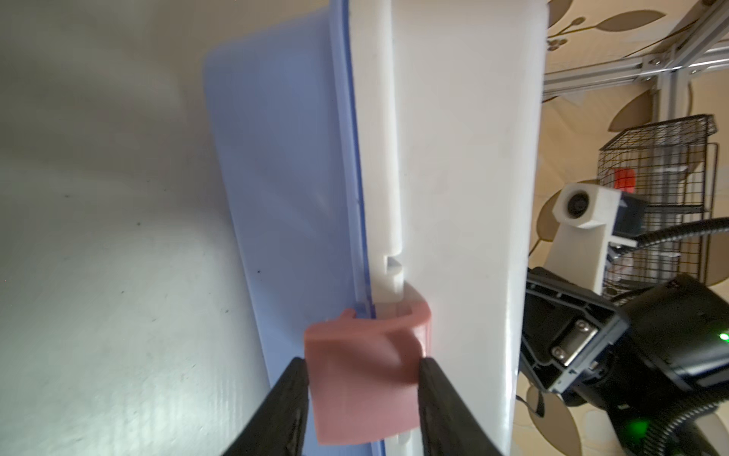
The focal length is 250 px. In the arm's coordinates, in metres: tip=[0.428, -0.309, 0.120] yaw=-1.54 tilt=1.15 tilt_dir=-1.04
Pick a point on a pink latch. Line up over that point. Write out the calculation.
Pink latch: at (359, 374)
Spot straight below the gripper: (362, 374)
Error right in the image ≈ -0.005 m
Error up in the image ≈ 0.003 m
Image right, in the arm's axes = (cos(yaw), sin(yaw)) = (cos(-1.54), sin(-1.54)) = (0.031, -1.000)
Image up, in the arm's axes = (-sin(yaw), cos(yaw)) = (1.000, 0.031)
Move = error right × image right + error up × image up = -0.005 × (0.031, -1.000) + 0.003 × (1.000, 0.031) = (0.003, 0.005) m
New position = tip + move = (0.428, -0.309) + (0.003, 0.005) = (0.431, -0.304) m
Length of the move = √(0.003² + 0.005²) = 0.006 m
Lined up already (within 0.02 m)? 0.006 < 0.02, so yes
